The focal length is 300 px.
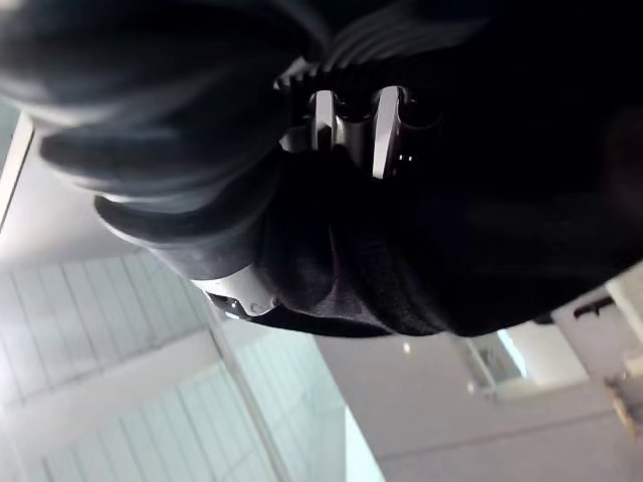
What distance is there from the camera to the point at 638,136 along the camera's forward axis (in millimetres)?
80

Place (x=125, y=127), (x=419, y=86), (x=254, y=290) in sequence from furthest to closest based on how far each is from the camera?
(x=254, y=290) > (x=419, y=86) > (x=125, y=127)

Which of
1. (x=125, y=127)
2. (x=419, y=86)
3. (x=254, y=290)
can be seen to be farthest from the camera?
(x=254, y=290)

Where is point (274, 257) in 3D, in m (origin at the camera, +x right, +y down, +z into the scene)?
(-0.013, 0.002, 0.097)

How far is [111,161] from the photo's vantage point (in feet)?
0.177

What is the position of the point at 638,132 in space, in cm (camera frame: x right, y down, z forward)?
(8.7, -3.2, 7.9)

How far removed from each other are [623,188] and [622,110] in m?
0.021

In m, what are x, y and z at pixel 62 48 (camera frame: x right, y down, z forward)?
(-0.028, -0.022, 0.032)

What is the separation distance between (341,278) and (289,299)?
0.84 inches

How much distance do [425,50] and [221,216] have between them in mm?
57

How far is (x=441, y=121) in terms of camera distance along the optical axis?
8.3cm

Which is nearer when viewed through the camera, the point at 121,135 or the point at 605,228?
the point at 121,135

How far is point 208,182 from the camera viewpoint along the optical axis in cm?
6.0

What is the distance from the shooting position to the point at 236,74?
0.154ft

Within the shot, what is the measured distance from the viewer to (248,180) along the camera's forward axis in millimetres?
70

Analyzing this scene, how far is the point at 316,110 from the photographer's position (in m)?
0.093

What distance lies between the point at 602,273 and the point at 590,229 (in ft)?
0.059

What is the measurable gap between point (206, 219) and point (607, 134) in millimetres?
113

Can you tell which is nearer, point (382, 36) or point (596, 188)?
point (382, 36)

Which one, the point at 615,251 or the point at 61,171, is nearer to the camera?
the point at 61,171

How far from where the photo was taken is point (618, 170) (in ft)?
0.279

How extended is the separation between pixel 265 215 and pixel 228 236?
1.7 cm

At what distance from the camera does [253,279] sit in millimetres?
102
